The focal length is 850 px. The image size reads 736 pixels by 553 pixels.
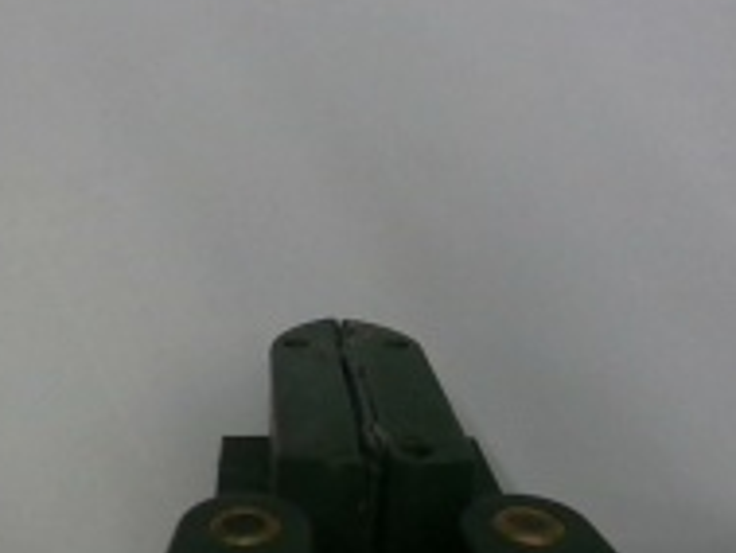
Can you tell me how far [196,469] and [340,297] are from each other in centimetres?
3.2

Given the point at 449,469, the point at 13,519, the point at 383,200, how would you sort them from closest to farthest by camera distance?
1. the point at 449,469
2. the point at 13,519
3. the point at 383,200

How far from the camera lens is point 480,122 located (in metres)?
0.137

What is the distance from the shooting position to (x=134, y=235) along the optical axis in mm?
124

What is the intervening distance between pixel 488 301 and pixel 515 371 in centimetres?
1.1

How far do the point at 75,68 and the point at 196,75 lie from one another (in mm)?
20

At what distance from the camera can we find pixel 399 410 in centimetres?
8.2

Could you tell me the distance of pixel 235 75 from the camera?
0.137m

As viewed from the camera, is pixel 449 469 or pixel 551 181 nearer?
pixel 449 469

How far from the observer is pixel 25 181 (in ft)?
0.412

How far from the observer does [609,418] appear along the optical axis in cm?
12.0

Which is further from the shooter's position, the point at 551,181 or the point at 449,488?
the point at 551,181

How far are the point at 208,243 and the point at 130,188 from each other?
0.050 feet

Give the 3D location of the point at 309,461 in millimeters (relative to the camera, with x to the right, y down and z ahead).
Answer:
(-5, 17, 75)

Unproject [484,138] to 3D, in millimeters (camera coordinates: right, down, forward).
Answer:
(18, -21, 136)

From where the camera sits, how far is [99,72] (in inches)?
5.30

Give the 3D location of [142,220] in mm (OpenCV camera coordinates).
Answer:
(-34, -8, 125)

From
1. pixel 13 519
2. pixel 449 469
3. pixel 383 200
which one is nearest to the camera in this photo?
pixel 449 469

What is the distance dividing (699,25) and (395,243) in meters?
0.065

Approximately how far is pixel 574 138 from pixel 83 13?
0.268ft

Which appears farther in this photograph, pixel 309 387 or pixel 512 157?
pixel 512 157

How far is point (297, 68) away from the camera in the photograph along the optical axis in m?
0.138

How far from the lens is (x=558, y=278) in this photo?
0.420 feet
